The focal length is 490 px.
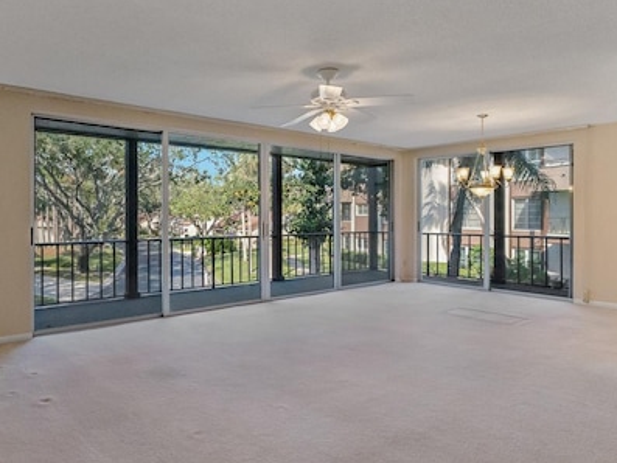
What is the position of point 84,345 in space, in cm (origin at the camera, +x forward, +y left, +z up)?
(415, 198, -101)

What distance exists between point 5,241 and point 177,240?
7.35 feet

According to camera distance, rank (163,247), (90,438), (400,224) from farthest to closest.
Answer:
(400,224) > (163,247) > (90,438)

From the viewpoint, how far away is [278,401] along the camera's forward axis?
303 cm

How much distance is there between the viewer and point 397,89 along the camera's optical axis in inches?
178

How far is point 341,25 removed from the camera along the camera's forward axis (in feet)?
9.68

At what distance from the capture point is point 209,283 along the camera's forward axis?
6.98m

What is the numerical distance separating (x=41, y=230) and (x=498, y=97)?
4.80 m

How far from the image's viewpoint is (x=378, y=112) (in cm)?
541

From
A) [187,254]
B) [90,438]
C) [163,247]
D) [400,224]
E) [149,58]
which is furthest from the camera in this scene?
[400,224]

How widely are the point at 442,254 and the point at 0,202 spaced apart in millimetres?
6680

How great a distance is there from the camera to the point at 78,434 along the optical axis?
8.13ft

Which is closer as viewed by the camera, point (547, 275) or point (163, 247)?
point (163, 247)

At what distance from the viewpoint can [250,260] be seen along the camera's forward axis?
714 centimetres

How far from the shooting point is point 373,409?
2.97 metres

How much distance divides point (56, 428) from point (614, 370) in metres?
3.81

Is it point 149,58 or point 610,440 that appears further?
point 149,58

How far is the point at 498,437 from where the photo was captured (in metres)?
2.67

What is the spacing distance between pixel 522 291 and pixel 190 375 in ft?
18.6

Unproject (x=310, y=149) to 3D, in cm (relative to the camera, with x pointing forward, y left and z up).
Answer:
(720, 1, 120)

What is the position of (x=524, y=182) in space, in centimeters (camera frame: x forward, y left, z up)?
(748, -306, 72)

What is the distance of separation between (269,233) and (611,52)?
4.14 meters

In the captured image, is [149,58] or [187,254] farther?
[187,254]
